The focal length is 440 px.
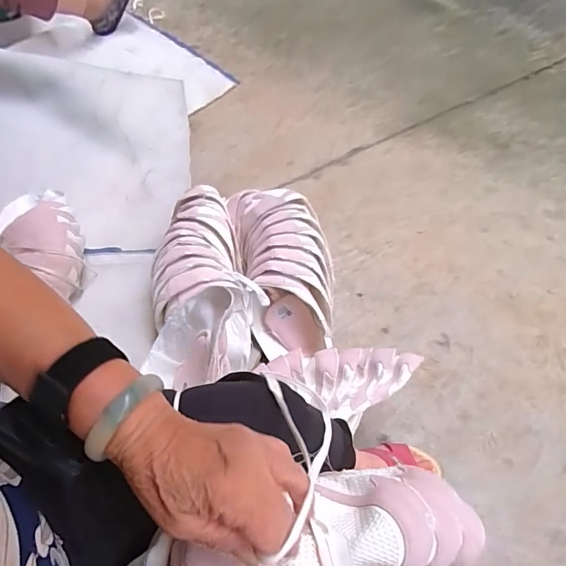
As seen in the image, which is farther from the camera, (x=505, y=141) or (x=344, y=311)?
(x=505, y=141)

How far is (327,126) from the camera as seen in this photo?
4.114ft

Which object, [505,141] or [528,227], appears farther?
[505,141]

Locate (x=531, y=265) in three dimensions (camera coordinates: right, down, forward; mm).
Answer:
(513, -20, 1013)

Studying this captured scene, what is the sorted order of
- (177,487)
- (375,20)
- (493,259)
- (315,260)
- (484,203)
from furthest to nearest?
1. (375,20)
2. (484,203)
3. (493,259)
4. (315,260)
5. (177,487)

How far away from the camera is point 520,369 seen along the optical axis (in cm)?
86.7

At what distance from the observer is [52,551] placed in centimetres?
27.1

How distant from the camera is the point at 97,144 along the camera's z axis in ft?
3.712

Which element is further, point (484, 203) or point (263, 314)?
point (484, 203)

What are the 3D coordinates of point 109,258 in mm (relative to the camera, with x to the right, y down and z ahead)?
(-374, -43, 936)

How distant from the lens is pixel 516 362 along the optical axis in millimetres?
878

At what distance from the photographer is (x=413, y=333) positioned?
2.955ft

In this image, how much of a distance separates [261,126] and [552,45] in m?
0.873

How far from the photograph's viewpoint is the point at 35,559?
251 millimetres

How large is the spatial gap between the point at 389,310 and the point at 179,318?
0.466 meters

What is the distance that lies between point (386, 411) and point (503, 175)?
691 mm

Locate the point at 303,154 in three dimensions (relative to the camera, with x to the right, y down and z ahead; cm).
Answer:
(4.2, -29.7, 118.4)

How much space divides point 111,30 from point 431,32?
0.963 metres

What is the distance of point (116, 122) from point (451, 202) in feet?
2.658

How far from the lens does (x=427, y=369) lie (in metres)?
0.851

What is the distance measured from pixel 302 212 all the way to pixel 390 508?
0.636 meters

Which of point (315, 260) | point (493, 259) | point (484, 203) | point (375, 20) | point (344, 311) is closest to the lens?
point (315, 260)

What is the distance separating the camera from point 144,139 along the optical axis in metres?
1.163
